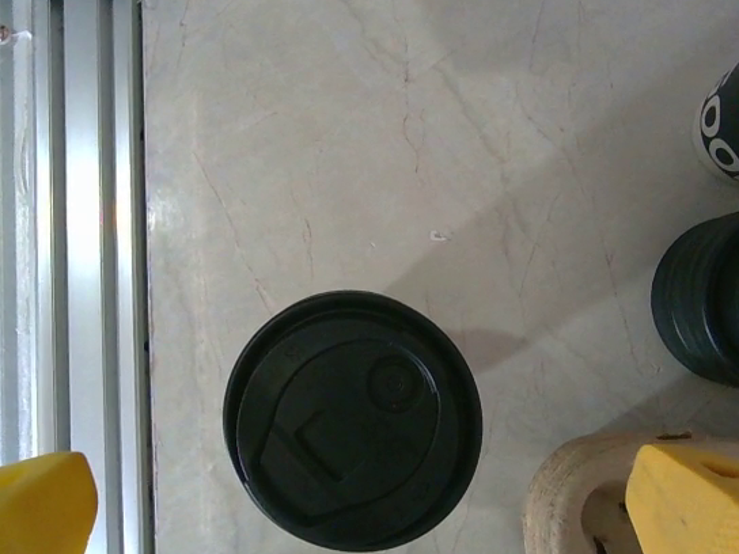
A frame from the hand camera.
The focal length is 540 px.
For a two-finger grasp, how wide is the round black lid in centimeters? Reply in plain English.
Best guess: 8.7 cm.
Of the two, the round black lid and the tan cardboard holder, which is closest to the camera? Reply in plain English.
Going with the round black lid.
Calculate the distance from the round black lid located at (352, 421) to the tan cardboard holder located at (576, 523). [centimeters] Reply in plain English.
Just about 10.6 cm.
